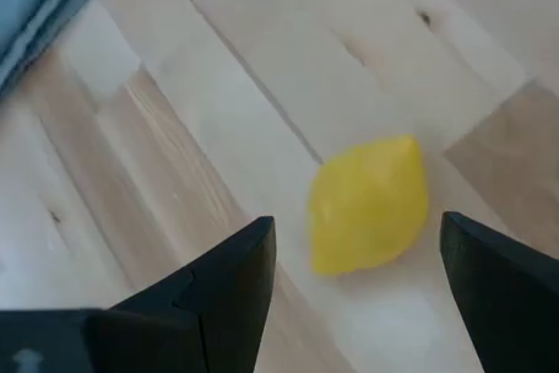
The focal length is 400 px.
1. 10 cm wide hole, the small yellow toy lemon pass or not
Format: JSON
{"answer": true}
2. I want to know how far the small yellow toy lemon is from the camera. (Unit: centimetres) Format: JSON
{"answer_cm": 13.8}
